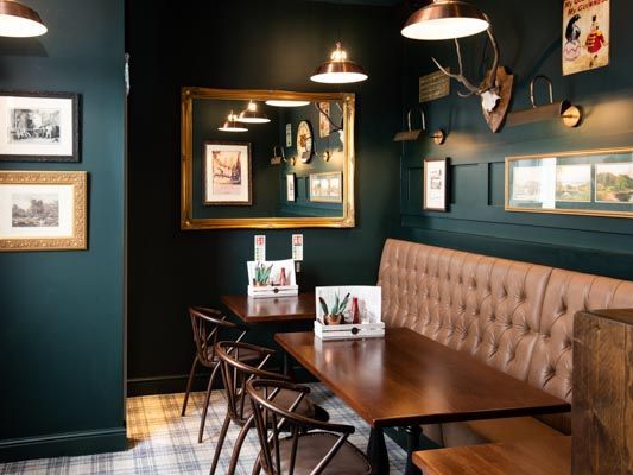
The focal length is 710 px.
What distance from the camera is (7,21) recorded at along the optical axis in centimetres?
335

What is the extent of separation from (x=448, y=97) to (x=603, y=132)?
174cm

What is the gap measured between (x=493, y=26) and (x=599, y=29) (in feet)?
3.51

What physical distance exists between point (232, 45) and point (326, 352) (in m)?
3.02

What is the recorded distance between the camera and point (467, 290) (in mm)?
4125

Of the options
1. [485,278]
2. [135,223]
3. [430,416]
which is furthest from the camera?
[135,223]

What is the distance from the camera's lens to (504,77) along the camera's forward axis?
13.9 feet

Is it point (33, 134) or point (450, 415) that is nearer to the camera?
point (450, 415)

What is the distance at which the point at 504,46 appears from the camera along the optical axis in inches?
169

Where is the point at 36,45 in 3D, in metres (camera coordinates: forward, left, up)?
(3.99, 1.58, 1.08)

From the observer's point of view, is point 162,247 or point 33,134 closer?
point 33,134

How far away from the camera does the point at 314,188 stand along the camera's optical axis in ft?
18.8

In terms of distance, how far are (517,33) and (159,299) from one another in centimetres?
316

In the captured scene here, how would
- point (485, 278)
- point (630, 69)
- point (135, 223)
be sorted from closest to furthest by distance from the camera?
1. point (630, 69)
2. point (485, 278)
3. point (135, 223)

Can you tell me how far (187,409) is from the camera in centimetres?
505

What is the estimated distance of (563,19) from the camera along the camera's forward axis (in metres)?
3.72

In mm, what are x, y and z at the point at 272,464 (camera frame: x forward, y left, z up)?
(2700, 168, -868)

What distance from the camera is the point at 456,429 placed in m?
3.50

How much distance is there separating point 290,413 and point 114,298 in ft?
6.72

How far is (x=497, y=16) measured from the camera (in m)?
4.39

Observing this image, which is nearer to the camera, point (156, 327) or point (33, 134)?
point (33, 134)

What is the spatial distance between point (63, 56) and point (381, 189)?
2.77 metres

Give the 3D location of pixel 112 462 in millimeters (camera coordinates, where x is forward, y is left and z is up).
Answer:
(4067, 1174, -1293)
